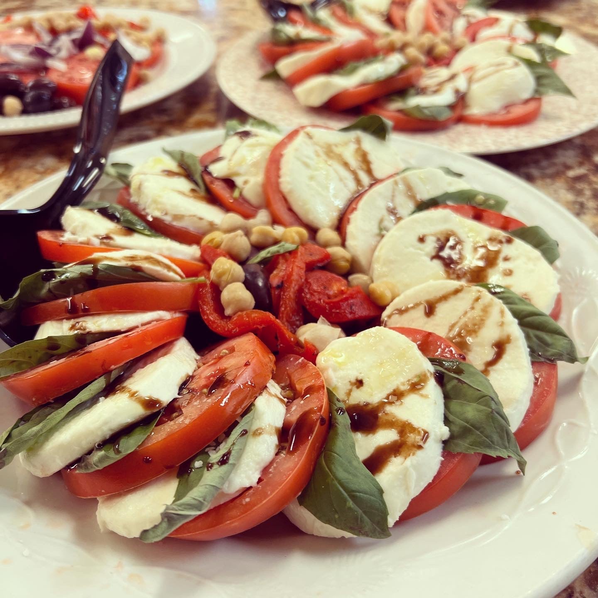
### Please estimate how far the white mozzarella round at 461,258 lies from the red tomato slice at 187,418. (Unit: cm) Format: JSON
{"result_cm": 12.2}

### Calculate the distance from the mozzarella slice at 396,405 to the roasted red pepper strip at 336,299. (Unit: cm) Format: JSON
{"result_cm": 5.8}

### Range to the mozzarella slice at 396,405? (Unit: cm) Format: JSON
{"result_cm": 24.0}

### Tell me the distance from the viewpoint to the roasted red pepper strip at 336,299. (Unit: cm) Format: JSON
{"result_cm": 28.6}

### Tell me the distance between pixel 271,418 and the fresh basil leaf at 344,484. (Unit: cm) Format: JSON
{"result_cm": 2.9}

